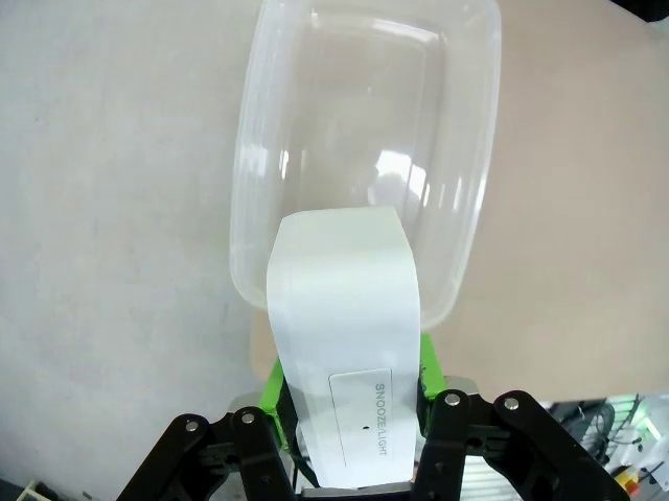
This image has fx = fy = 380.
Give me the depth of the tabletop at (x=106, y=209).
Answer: about 51.6 in
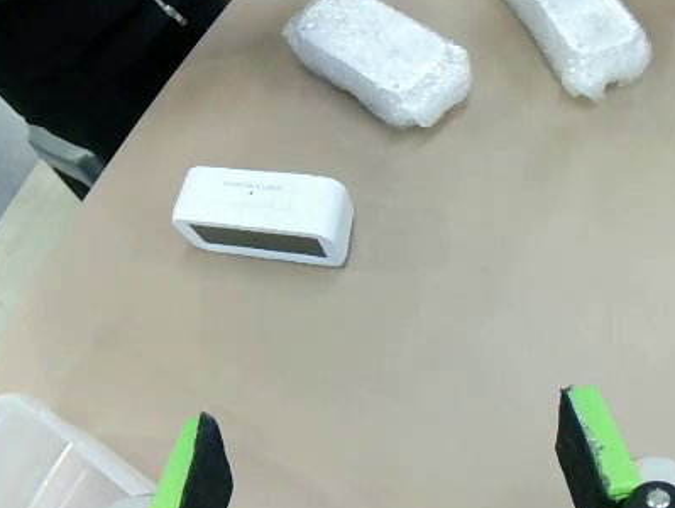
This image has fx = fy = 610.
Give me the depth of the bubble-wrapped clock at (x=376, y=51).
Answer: about 19.9 in
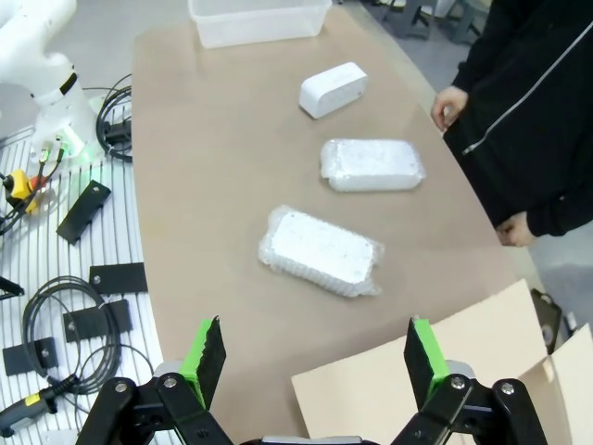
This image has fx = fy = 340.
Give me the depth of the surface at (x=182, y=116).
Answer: about 23.4 in
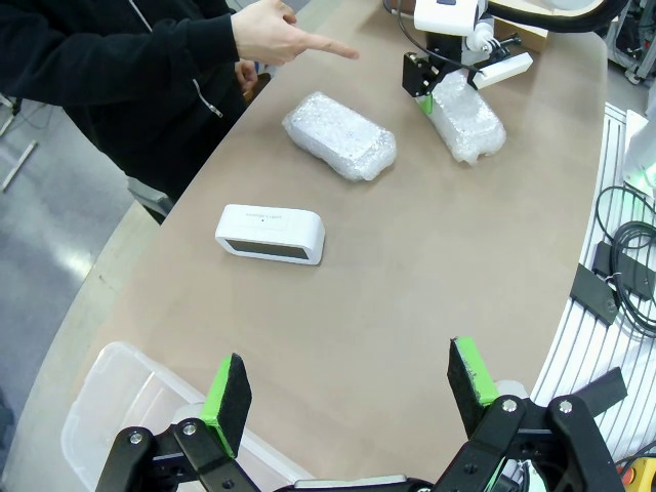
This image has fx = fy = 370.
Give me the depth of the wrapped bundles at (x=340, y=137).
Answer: about 19.9 in
